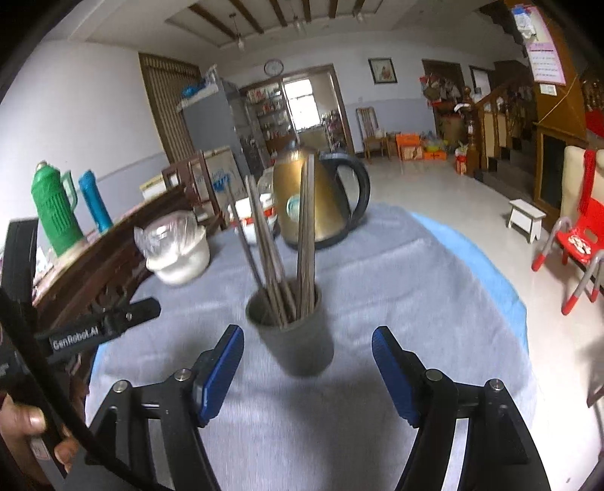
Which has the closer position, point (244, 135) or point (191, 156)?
point (191, 156)

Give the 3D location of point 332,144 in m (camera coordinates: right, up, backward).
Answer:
(0.561, 2.544, -4.350)

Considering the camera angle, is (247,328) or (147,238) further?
(147,238)

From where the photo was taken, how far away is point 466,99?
5.690 ft

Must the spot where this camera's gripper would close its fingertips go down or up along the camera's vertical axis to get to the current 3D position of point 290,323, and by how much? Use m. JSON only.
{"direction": "down", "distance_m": 0.029}

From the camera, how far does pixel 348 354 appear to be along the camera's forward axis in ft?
0.900

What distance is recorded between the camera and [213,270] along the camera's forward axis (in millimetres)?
540

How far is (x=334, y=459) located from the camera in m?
0.170

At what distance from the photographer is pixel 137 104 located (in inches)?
57.40

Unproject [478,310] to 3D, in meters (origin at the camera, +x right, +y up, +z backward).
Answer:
(0.238, -0.060, -0.249)

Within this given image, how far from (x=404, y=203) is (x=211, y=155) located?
188.5 cm

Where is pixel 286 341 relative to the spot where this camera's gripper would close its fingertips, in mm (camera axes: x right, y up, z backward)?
(-20, -36, -87)

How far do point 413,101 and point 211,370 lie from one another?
5.086m

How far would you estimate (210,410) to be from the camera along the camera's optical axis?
0.225ft

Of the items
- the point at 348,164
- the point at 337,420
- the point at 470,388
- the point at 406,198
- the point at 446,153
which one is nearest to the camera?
the point at 470,388

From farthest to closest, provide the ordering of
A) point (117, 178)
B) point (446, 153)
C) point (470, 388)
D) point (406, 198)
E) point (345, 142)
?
point (345, 142), point (446, 153), point (406, 198), point (117, 178), point (470, 388)

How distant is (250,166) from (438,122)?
3.839 meters

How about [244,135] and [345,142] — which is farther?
[345,142]

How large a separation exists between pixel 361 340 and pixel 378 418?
0.359 feet

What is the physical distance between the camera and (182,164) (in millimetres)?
1399

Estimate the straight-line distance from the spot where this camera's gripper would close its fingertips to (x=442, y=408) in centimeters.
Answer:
8.6

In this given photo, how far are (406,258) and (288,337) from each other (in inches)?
11.16

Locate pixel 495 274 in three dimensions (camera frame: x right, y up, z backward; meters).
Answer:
(0.321, -0.014, -0.296)

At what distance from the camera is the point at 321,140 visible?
14.251 ft

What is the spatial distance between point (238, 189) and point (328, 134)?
2882 mm

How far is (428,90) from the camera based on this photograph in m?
3.098

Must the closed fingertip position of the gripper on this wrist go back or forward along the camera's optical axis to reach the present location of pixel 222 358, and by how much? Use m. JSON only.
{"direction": "back", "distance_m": 0.040}
